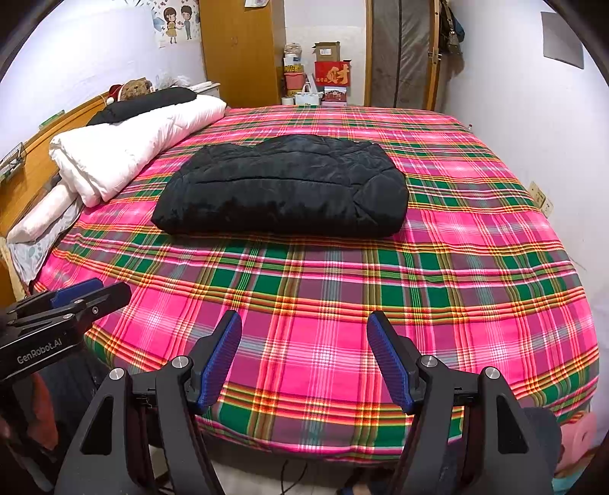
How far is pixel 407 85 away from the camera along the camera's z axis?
2.256 metres

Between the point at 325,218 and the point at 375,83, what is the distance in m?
3.007

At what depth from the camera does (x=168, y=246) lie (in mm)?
435

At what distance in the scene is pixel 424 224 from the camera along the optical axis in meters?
0.437

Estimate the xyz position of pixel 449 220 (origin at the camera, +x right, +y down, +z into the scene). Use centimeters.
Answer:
(31.9, -7.6, 43.6)

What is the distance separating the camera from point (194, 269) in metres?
0.391

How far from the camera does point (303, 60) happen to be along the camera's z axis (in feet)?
6.632

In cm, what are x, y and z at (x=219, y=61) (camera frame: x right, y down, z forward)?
(-87.4, -205.0, 172.2)

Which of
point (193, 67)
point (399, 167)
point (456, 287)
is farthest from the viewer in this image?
point (193, 67)

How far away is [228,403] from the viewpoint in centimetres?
24.1

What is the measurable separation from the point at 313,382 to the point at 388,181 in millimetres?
340

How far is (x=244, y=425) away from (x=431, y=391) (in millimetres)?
255

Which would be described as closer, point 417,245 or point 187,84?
point 417,245

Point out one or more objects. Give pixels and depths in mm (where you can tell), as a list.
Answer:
- teddy bear (133, 88): 864 mm
- rolled white duvet (129, 152): 644 mm
- black pillow (149, 103): 715 mm
- black padded jacket (282, 187): 374 mm
- wooden wardrobe (240, 50)

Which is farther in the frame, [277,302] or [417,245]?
[417,245]

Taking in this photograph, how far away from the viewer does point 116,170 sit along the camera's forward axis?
0.600 meters

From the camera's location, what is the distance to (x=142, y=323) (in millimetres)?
315

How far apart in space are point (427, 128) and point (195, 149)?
998 millimetres
